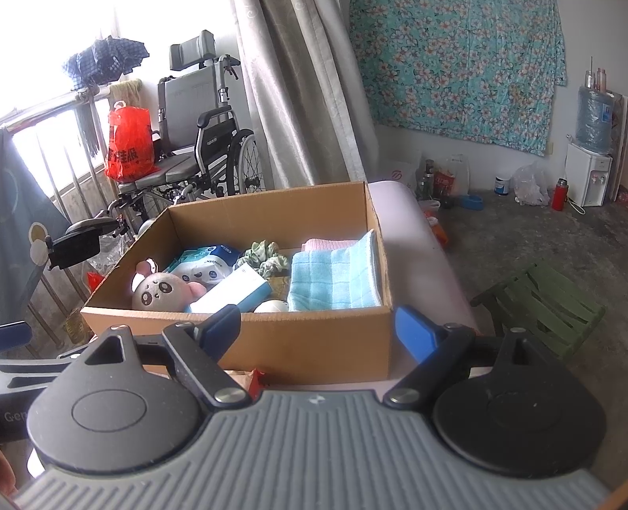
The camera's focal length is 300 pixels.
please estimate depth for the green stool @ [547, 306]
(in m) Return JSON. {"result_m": 0.515}
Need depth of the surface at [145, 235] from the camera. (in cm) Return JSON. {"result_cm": 45.9}
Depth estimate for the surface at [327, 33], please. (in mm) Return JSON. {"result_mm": 759}
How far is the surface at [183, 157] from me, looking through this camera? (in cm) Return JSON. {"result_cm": 128.5}
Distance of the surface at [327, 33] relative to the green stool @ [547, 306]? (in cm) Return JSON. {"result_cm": 100.4}
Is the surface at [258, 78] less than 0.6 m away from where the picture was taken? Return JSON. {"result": false}
